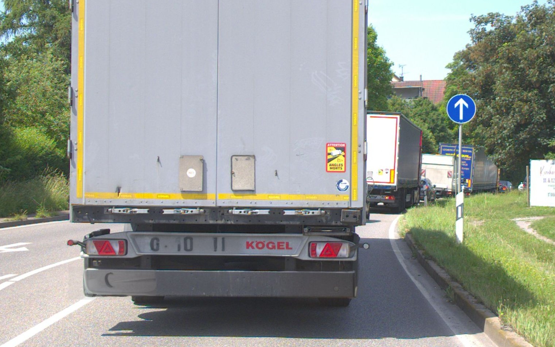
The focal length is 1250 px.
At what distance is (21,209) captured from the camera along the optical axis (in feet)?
109

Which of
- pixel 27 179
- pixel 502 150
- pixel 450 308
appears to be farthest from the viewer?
pixel 502 150

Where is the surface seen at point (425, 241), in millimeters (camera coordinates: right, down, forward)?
(2822, 1282, 23862)

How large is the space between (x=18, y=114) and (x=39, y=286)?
20.0 metres

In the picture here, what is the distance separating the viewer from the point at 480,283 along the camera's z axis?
1421 cm

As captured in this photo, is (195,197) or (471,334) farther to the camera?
(471,334)

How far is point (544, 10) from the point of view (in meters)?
52.4

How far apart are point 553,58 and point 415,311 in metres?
39.8

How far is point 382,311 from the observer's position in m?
13.2

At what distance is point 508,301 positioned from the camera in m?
12.4

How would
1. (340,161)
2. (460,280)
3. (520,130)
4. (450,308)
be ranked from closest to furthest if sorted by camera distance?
(340,161)
(450,308)
(460,280)
(520,130)

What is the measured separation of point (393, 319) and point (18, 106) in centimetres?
2352

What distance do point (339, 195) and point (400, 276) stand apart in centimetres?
724

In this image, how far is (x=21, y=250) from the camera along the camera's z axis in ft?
69.3

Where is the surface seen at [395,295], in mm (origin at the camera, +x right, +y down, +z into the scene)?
(1405, 1441, 14843)

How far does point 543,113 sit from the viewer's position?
50702mm

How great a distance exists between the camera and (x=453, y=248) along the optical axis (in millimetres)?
20018

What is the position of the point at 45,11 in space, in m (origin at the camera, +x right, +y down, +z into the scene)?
(-10.20, -7.09, 54.97)

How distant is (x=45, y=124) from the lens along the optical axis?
41365mm

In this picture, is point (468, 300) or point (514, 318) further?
point (468, 300)

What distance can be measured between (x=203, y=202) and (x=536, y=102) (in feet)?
143

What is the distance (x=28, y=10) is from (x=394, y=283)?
41.0 m

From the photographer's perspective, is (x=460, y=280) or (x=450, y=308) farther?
(x=460, y=280)
